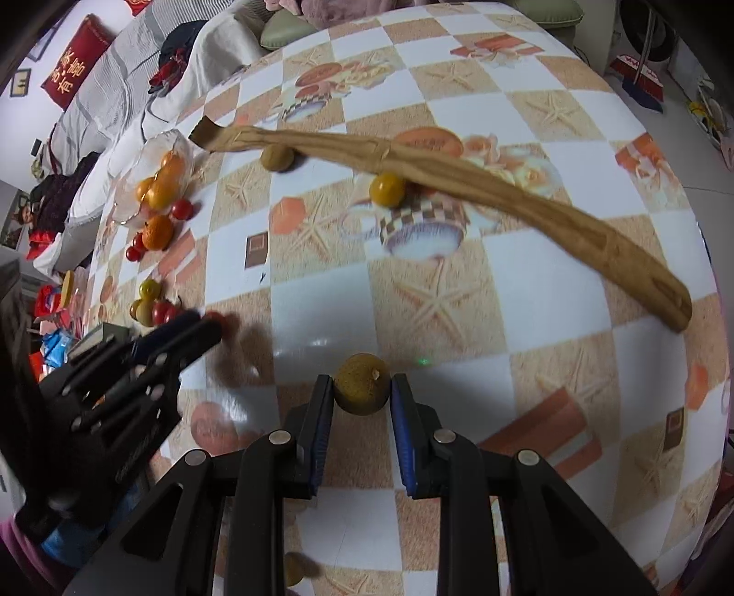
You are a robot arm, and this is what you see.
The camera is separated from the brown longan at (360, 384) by 110 mm.
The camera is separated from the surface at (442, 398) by 133 mm.
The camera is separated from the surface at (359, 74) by 199 mm.
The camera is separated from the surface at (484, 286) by 136 mm.
